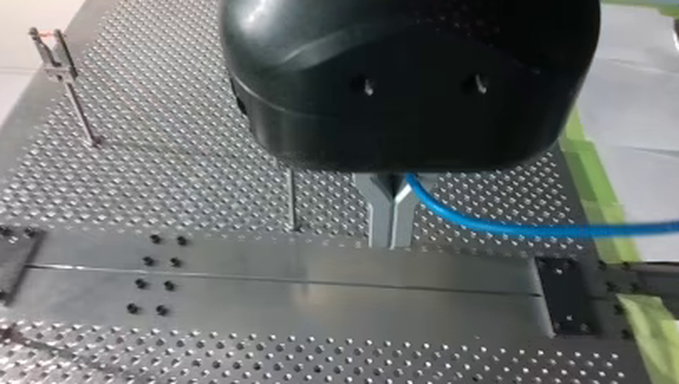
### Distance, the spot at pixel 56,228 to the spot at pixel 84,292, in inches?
Roughly 4.0 inches.

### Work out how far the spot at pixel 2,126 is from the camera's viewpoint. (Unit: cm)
71.4 centimeters from the camera.

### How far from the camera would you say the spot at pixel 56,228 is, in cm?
The camera is 60.6 centimeters from the spot at pixel 56,228.

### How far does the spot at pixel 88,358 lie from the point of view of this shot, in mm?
That's 506 millimeters.

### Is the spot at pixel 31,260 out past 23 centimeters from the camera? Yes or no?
Yes

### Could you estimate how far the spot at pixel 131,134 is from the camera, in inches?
Estimated at 28.1 inches.

